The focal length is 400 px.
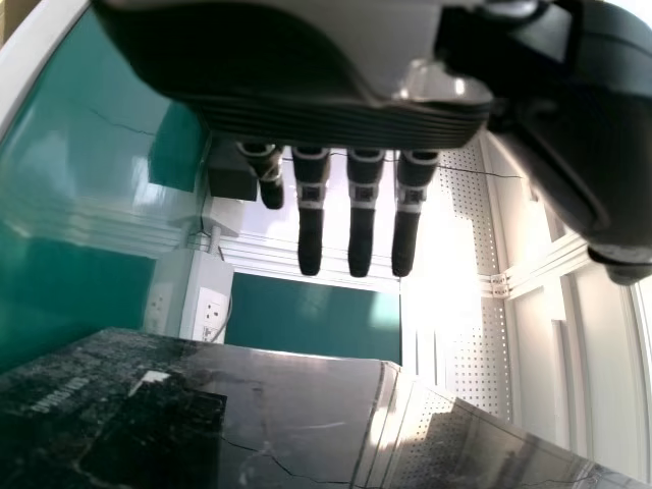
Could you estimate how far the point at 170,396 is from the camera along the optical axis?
0.172 metres

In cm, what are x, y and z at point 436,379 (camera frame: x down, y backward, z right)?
(36.8, -92.6, 25.1)

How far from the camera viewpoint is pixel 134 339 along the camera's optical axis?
0.891 feet

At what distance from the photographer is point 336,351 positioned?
0.914 meters

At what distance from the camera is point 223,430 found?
145mm

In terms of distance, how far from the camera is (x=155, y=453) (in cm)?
11.2

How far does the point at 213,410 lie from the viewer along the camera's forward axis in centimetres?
16.6

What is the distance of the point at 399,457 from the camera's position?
0.140 m

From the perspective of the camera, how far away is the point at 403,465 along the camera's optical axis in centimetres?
13.3

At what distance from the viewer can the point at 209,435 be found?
13.8cm
